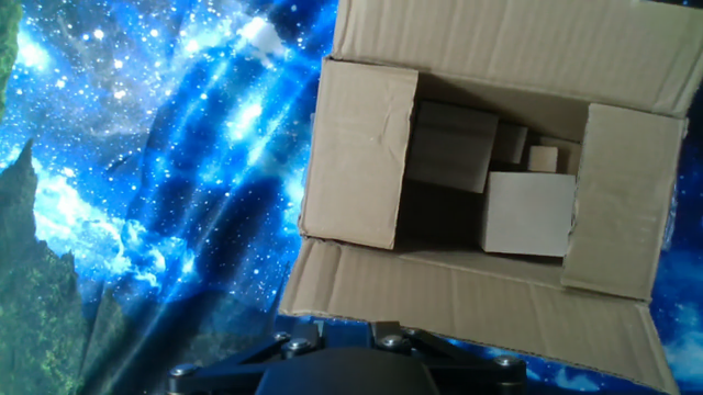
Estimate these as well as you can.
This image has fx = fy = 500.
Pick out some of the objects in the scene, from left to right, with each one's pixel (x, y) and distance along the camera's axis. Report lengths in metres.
- white block: [452, 146]; 0.362 m
- white block: [510, 139]; 0.388 m
- white block: [525, 213]; 0.356 m
- white block: [542, 158]; 0.398 m
- open cardboard box: [614, 82]; 0.274 m

